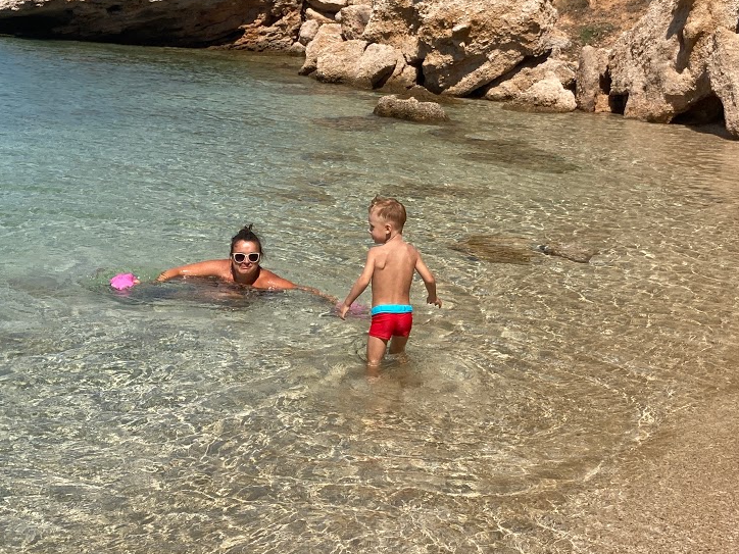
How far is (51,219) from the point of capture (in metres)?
12.0

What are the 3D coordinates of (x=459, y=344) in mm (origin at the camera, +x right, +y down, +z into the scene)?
(705, 518, 8719)

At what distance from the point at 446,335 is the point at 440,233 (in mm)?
3389

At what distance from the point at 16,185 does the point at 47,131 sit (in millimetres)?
4563

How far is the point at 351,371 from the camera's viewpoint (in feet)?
26.5

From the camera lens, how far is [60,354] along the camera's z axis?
8.20 meters

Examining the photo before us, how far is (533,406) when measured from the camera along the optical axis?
752cm

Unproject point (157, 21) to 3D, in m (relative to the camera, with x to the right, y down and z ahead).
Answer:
(-6.58, -7.92, 33.65)

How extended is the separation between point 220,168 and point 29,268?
5.31 m

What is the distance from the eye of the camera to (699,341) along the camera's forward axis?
875 centimetres

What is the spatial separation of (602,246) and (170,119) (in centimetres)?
1034

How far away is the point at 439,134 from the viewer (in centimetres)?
1894

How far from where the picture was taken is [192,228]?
39.2 ft

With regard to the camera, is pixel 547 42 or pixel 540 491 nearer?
pixel 540 491

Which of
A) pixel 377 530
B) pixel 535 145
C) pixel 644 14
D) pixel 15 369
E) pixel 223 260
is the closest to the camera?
pixel 377 530

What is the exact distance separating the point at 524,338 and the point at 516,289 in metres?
1.34

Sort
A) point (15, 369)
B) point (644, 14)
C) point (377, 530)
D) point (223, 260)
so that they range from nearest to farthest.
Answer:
1. point (377, 530)
2. point (15, 369)
3. point (223, 260)
4. point (644, 14)

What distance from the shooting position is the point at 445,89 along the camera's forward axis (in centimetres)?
2440

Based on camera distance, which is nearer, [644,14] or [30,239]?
[30,239]

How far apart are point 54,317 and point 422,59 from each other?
17.3 m

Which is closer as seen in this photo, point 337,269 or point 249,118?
point 337,269

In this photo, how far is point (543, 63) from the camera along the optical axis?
938 inches

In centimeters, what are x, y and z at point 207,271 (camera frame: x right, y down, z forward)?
(-144, -5, 982)
